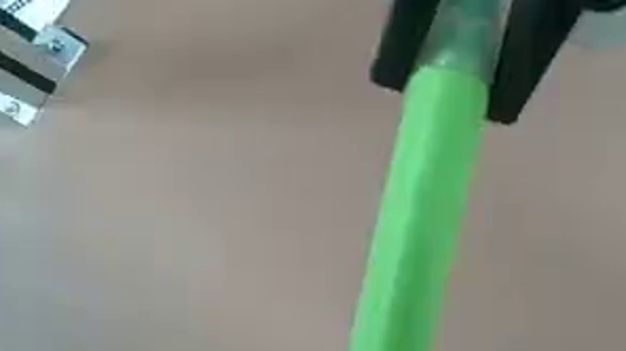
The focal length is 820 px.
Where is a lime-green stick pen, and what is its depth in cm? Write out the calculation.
Location: (447, 94)
Edge pixels: (377, 223), (456, 240)
Apparent size = √((456 - 377)² + (240 - 223)²) = 81 px
Real size ≈ 1.4 cm
Distance from the camera = focal length · real size / apparent size = 820 · 1.4 / 81 = 14.2 cm
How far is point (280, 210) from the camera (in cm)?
57.6
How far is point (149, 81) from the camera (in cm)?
60.3
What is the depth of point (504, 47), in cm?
14.7
